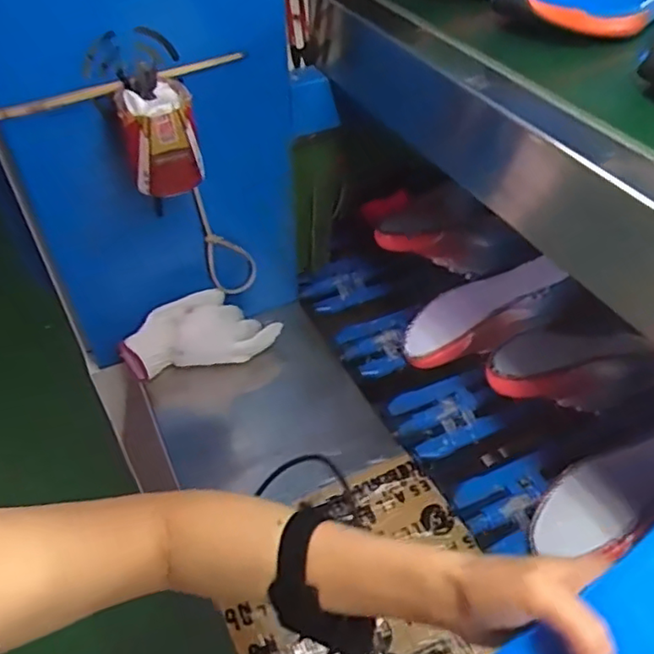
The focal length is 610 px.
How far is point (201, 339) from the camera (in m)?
0.724
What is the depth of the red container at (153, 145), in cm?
56.8
